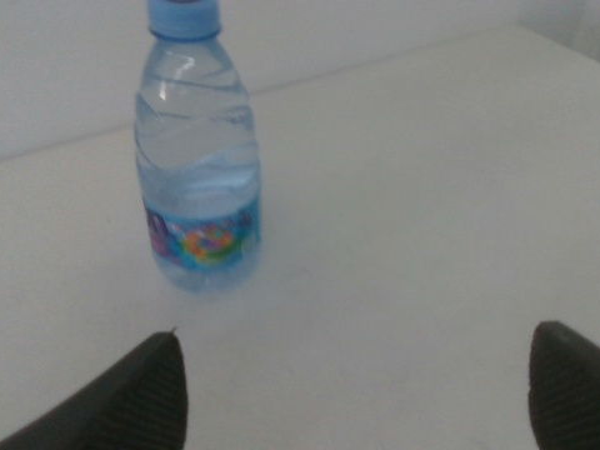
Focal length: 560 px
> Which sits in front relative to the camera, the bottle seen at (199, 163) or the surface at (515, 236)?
bottle seen at (199, 163)
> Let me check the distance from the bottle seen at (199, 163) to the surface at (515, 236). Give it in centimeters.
22.5
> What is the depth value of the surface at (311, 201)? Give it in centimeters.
40.5
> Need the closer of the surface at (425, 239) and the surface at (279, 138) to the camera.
surface at (425, 239)
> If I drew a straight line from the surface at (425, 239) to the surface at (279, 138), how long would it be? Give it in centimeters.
15.6
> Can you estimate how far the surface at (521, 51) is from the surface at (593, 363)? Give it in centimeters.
59.2
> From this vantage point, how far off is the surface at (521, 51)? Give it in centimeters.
60.8
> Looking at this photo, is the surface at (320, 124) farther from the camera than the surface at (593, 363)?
Yes.
